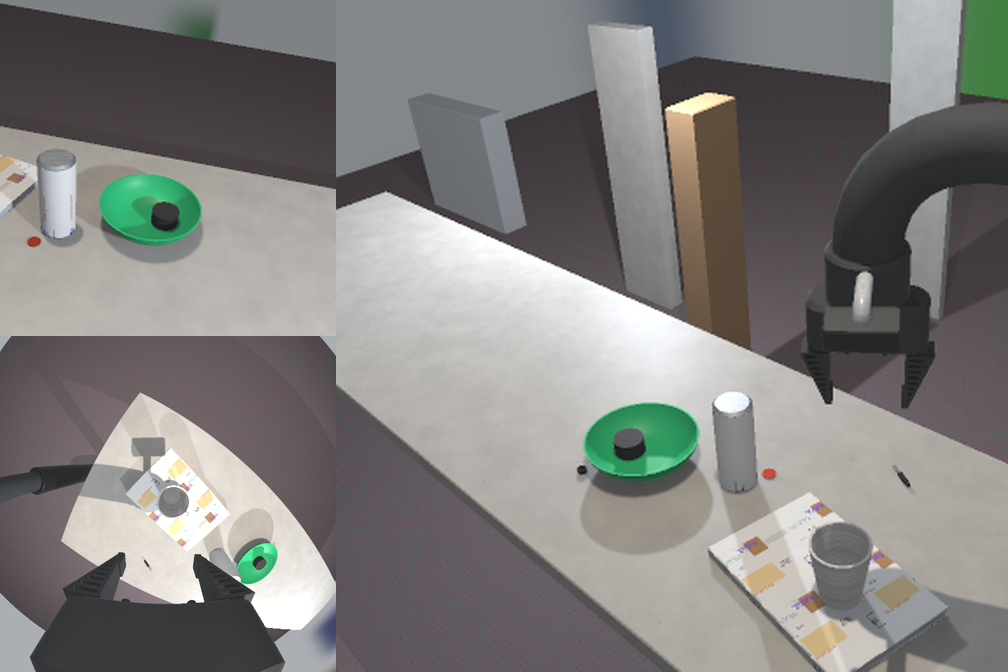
The cup @ x=173, y=502 lies at roughly 39.1 centimetres from the camera.
From the lens, the bowl @ x=249, y=558 is about 46.1 centimetres away.
The depth of the book @ x=201, y=497 is 39.5 centimetres.
In terms of distance to the camera, between the can @ x=224, y=563 and the spot at pixel x=173, y=566 the larger belongs to the spot at pixel x=173, y=566.
The nearer to the camera, of the spot at pixel x=187, y=589 and the spot at pixel x=112, y=495, is the spot at pixel x=112, y=495.
